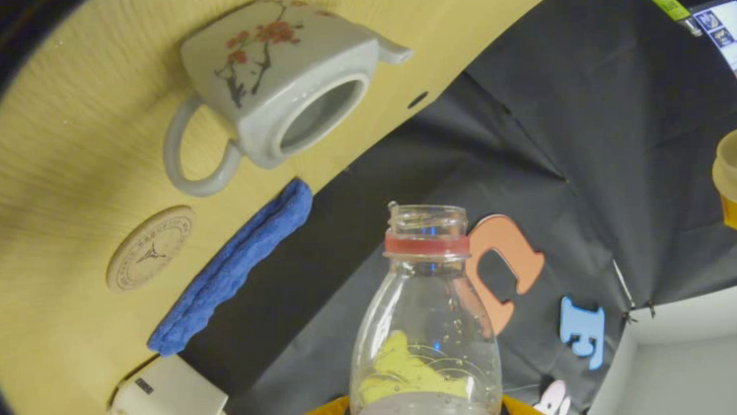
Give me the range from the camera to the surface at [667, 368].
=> It's 1.215 meters away.
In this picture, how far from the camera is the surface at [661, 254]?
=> Somewhere near 0.963 meters.
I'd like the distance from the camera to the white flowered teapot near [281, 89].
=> I'd estimate 0.095 meters.
